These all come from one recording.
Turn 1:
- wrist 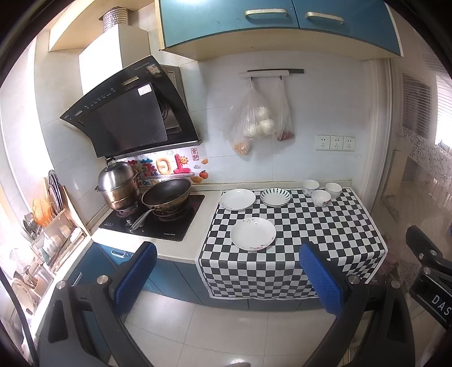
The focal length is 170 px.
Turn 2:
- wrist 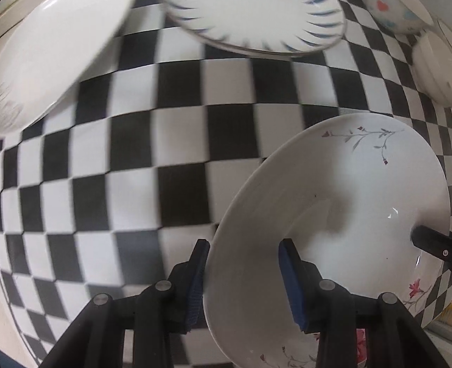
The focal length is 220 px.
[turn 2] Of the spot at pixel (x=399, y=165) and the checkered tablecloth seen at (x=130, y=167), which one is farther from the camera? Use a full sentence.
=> Comparing the checkered tablecloth seen at (x=130, y=167) with the spot at pixel (x=399, y=165), the object at greater depth is the checkered tablecloth seen at (x=130, y=167).
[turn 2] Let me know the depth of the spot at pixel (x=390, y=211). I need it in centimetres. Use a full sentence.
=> In camera coordinates, the spot at pixel (x=390, y=211) has a depth of 14.3 centimeters.
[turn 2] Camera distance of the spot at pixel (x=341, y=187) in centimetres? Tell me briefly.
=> The spot at pixel (x=341, y=187) sits 13.9 centimeters from the camera.
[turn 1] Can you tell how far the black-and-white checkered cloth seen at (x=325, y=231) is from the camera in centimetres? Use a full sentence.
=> Relative to the camera, the black-and-white checkered cloth seen at (x=325, y=231) sits at a depth of 72.4 centimeters.
